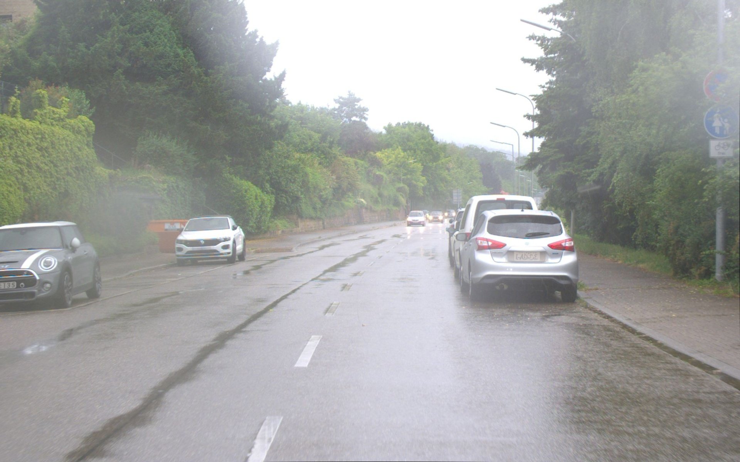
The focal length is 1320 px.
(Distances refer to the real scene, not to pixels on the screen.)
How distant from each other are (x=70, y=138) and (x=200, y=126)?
73.7ft

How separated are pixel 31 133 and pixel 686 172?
2045 centimetres

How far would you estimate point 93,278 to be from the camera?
22597mm

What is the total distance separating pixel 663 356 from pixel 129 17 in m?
50.9

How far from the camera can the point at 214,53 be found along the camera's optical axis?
66.5 m

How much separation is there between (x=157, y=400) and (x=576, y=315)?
358 inches

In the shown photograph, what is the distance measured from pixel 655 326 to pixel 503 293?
458 cm

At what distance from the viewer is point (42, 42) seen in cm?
6468

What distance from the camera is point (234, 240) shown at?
3980 cm

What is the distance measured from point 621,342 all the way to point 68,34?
181ft

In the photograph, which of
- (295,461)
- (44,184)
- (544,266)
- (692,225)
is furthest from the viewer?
(44,184)

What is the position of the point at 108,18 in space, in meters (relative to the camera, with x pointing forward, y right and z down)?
(62.83, -12.32, -9.82)

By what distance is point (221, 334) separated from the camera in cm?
1557

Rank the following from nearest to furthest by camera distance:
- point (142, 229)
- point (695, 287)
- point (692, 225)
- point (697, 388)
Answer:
1. point (697, 388)
2. point (695, 287)
3. point (692, 225)
4. point (142, 229)

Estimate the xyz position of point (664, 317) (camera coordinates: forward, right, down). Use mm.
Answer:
(17764, 3995, 1224)

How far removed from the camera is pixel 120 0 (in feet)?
204

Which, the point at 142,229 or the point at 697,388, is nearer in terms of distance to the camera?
the point at 697,388

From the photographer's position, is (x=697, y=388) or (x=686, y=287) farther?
(x=686, y=287)

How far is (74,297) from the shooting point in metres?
21.2

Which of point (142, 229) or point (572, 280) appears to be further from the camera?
point (142, 229)

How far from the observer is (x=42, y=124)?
129 feet

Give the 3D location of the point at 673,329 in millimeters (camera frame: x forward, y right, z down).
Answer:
(16215, 3751, 1265)

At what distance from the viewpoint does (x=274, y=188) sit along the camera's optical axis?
68034 millimetres
